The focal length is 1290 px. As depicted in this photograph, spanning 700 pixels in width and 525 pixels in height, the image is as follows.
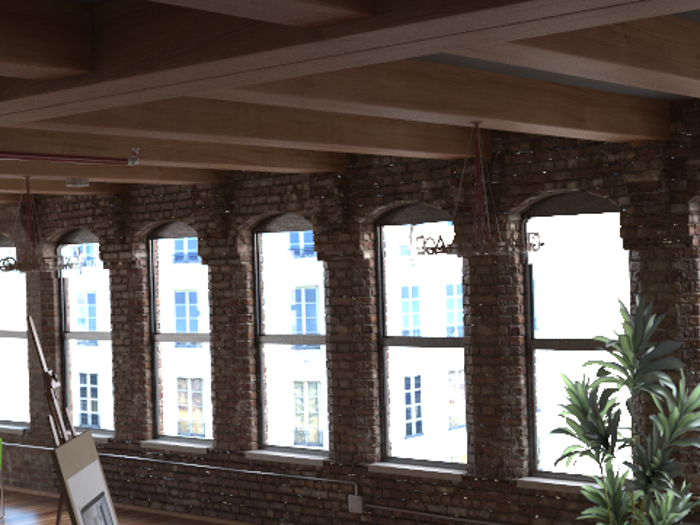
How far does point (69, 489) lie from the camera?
561 cm

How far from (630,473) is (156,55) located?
4875 millimetres

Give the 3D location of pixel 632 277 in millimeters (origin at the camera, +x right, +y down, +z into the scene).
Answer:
(1995, 104, 9128)

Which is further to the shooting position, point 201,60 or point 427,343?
point 427,343

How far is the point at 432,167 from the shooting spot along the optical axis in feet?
33.3

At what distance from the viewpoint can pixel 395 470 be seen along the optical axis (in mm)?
10498

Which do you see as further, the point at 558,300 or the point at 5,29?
the point at 558,300

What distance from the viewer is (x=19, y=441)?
14.0 meters

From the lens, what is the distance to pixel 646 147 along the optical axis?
874 centimetres

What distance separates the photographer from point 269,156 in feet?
33.0

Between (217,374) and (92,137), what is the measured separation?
3.69 meters

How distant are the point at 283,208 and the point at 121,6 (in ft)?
20.5

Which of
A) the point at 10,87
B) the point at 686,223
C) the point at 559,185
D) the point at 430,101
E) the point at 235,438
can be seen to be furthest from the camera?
the point at 235,438

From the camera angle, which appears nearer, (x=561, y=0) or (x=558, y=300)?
(x=561, y=0)

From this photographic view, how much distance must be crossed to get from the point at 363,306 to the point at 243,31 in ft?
20.7

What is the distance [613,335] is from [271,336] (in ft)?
11.3

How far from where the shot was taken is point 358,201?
1067cm

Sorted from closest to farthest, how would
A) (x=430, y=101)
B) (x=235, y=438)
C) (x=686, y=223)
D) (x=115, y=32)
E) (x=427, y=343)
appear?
(x=115, y=32)
(x=430, y=101)
(x=686, y=223)
(x=427, y=343)
(x=235, y=438)

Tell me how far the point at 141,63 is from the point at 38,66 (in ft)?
1.30

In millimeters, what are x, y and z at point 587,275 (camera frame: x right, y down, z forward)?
(1750, 97, 9528)

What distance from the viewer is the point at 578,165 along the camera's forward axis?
930 centimetres

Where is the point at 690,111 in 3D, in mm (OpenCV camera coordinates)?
(2297, -1020, 8731)

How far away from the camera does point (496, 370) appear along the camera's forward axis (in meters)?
9.83
